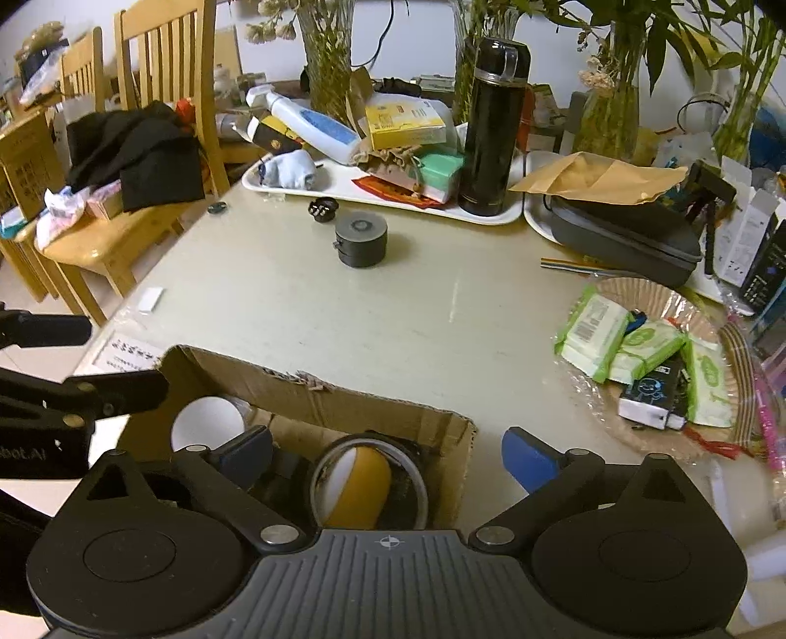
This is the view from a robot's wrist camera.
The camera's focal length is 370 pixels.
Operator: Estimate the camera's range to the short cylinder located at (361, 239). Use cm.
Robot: 38.0 cm
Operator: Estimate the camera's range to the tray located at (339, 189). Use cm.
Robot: 50.4 cm
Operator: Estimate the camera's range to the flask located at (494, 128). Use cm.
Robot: 36.9 cm
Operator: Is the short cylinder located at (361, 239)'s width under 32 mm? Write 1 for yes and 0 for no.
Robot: 0
